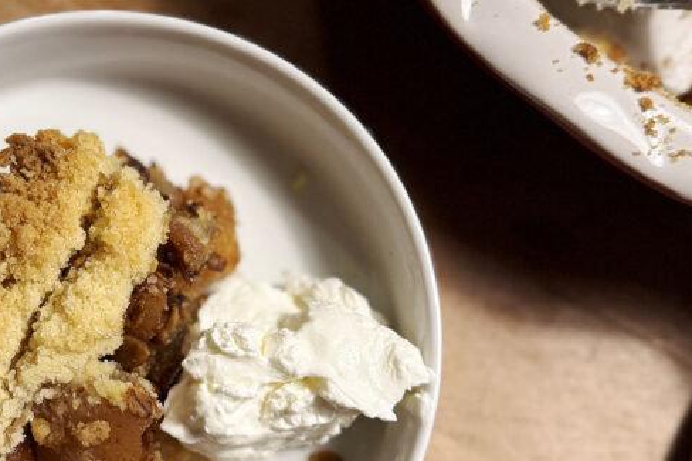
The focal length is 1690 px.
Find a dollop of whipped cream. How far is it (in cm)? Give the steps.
Location: (287, 368)
Edges: (168, 397), (406, 339)
Size in pixels = √((406 - 168)² + (397 - 339)²) = 245 px
True size ≈ 5.2 cm
Depth = focal length · true size / size in pixels = 1690 · 5.2 / 245 = 35.9 cm
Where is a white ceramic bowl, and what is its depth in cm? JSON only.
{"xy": [281, 227], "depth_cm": 39.7}
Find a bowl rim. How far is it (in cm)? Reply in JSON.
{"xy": [419, 417], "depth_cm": 36.2}
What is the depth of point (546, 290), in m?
0.403
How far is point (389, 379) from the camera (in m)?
0.360
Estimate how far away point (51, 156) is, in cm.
36.2
